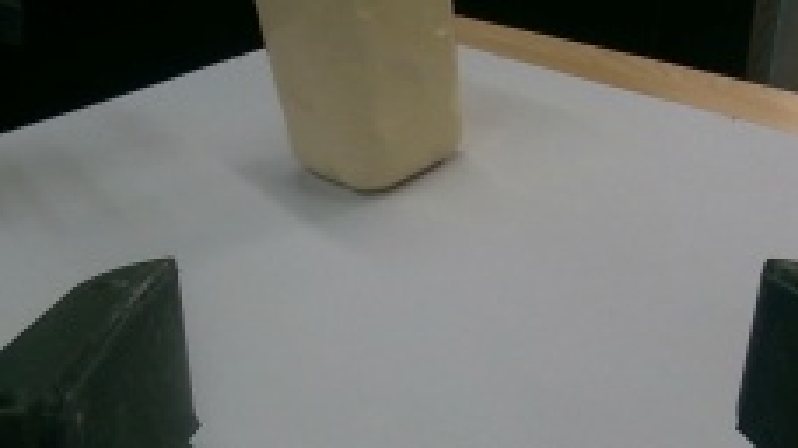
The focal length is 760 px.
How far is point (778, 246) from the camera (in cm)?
33.4
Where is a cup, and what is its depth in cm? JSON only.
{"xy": [351, 1], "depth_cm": 35.2}
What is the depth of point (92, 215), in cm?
44.3
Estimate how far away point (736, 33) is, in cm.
151.5
